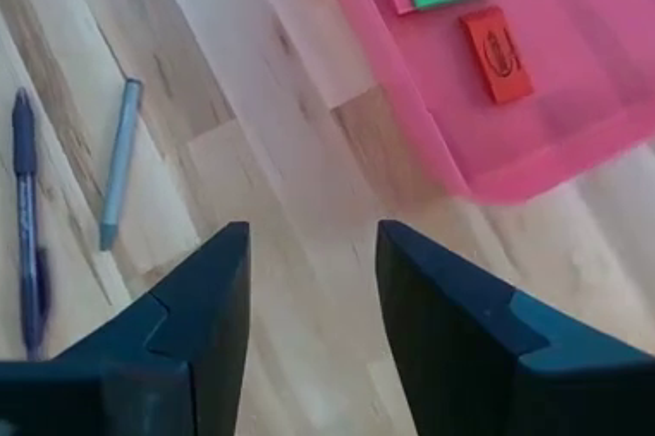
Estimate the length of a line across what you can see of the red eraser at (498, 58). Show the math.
Actual size ≈ 4.9 cm
Endpoints: (480, 11), (515, 99)
Apparent size = √((515 - 480)² + (99 - 11)²) = 95 px
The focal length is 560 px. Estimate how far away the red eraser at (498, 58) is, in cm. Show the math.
Depth = focal length × actual size / apparent size = 560 × 4.9 / 95 = 28.9 cm
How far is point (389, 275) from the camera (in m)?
0.098
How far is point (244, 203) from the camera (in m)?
0.284
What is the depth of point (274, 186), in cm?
28.5
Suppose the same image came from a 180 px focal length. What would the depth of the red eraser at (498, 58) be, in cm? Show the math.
Depth = focal length × actual size / apparent size = 180 × 4.9 / 95 = 9.3 cm
